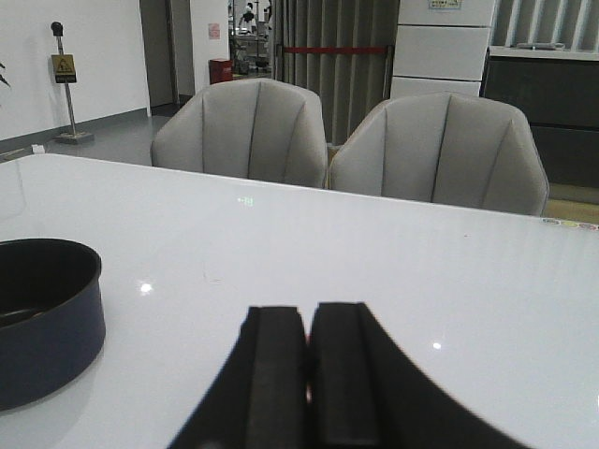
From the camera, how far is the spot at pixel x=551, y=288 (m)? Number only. 0.600
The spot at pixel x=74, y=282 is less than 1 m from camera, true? yes
